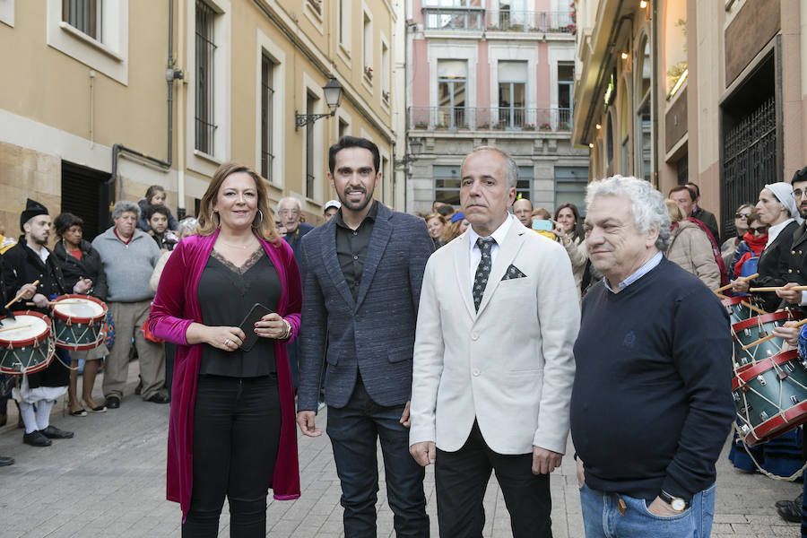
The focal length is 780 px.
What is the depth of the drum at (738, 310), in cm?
504.3
